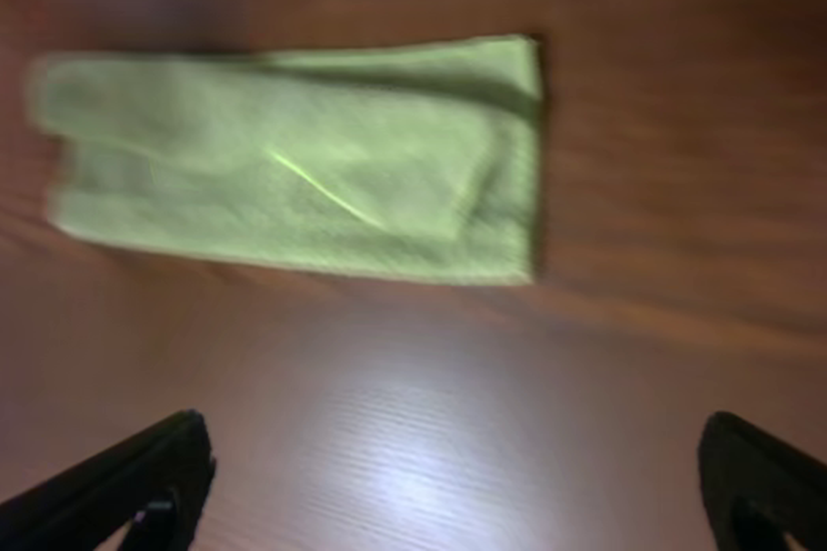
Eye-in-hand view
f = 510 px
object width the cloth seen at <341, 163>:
12.5cm
